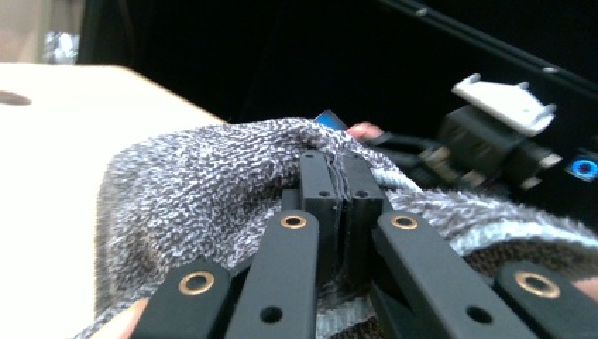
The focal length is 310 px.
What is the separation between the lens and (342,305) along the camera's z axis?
0.315 ft

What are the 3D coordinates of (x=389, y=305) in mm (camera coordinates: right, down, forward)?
(23, 35, 77)

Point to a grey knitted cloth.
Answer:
(212, 191)

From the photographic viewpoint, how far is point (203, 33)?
47.22 inches

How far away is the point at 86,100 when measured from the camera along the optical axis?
16.26 inches

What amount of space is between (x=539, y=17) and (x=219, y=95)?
3.503 ft

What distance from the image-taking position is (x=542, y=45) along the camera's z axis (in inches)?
32.98

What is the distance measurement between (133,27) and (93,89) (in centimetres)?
102.0

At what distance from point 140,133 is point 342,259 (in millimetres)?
384

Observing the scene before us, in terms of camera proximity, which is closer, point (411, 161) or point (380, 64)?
point (411, 161)

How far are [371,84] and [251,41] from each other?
481 mm

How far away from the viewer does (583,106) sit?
766 mm

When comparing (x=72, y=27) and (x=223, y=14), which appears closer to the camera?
(x=223, y=14)

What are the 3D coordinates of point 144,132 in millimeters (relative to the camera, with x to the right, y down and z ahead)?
(-205, -49, 408)

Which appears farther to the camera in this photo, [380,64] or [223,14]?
[223,14]

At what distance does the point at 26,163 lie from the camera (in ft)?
0.891

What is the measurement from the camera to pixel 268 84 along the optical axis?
1.164 m

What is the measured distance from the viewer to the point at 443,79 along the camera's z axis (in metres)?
0.931
